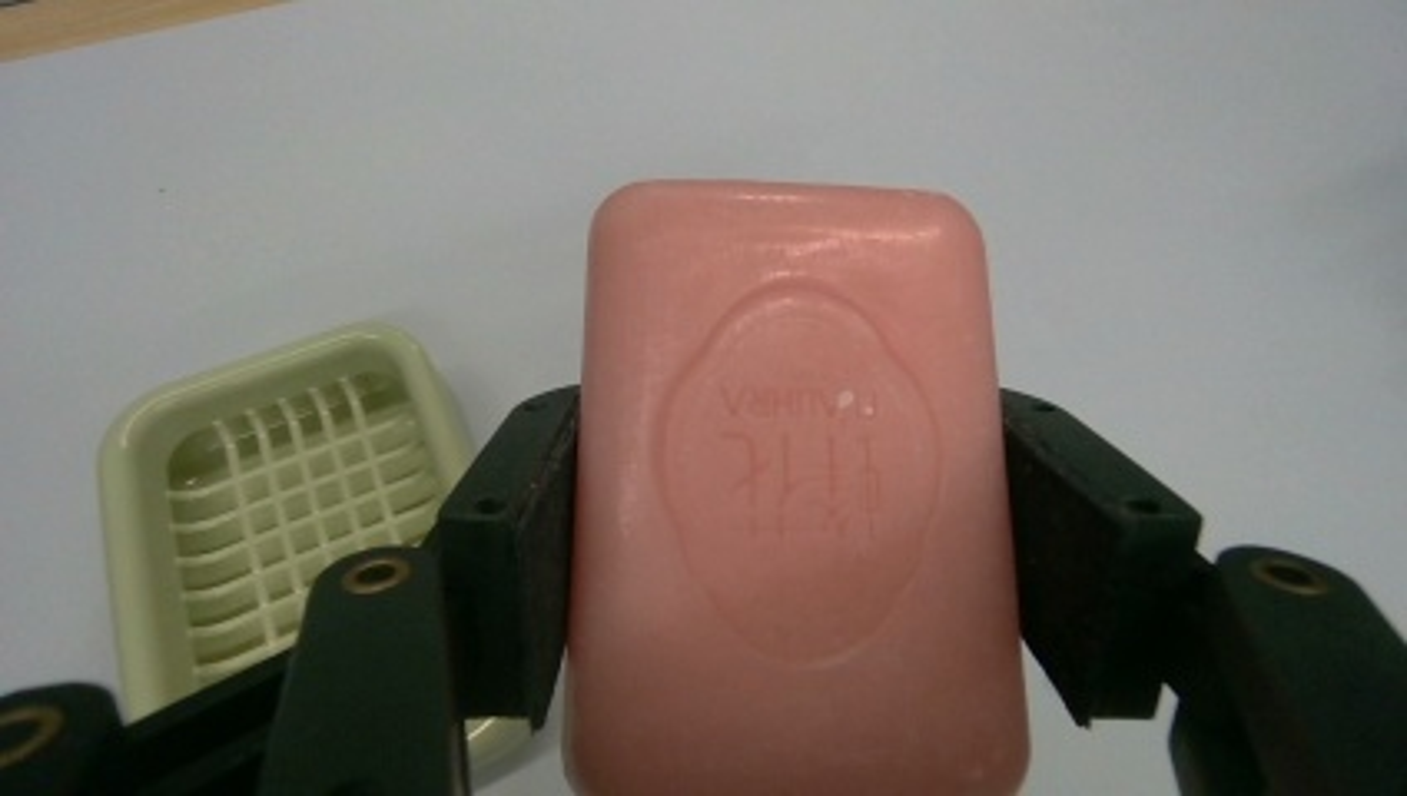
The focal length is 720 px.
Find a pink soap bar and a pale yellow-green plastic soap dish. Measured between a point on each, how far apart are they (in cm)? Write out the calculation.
Pink soap bar: pixel (794, 655), depth ≈ 7.0 cm
Pale yellow-green plastic soap dish: pixel (287, 462), depth ≈ 20.3 cm
Gap across the image ≈ 12.7 cm
Depth gap = 20.3 − 7.0 = 13.3 cm
Straight-line distance = √(gap across the image² + depth gap²) = √(12.7² + 13.3²) = 18.4 cm
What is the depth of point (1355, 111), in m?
0.317
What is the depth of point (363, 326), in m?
0.206
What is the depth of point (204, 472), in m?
0.200
